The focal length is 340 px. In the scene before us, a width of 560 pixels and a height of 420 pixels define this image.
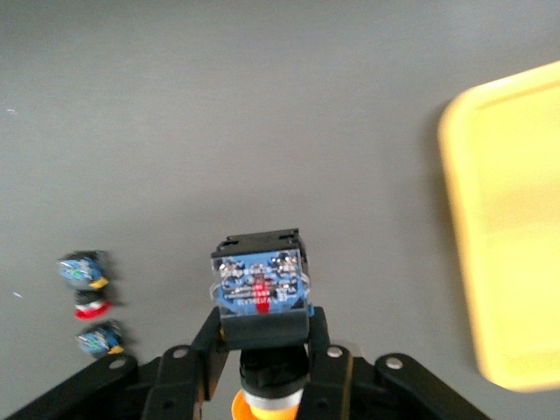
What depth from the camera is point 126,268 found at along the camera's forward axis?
0.41m

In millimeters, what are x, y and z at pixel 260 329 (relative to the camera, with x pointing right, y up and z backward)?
(-8, -45, -128)

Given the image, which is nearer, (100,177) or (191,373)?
(191,373)

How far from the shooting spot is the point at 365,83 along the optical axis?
31.8 cm

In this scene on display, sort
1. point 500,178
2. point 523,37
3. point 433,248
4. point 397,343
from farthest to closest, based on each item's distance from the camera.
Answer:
1. point 397,343
2. point 433,248
3. point 500,178
4. point 523,37

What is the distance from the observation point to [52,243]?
415 mm

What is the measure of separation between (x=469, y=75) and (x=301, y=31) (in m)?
0.16

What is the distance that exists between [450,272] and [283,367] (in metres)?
0.30

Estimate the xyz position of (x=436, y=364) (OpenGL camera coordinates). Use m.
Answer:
(0.187, -0.186, -0.408)

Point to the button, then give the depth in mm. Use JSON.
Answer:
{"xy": [261, 293], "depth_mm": 126}

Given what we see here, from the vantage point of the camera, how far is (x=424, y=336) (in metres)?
0.40

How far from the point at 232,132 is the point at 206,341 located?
0.839 ft

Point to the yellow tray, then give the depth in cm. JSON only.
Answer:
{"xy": [516, 220], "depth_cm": 33.9}

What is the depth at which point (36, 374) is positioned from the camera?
487 millimetres

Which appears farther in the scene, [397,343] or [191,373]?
[397,343]

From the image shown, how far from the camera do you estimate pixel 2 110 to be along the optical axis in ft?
1.21

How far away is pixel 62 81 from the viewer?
0.35 m

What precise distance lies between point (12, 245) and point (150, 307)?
188mm

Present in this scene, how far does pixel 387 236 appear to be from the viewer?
0.36 m
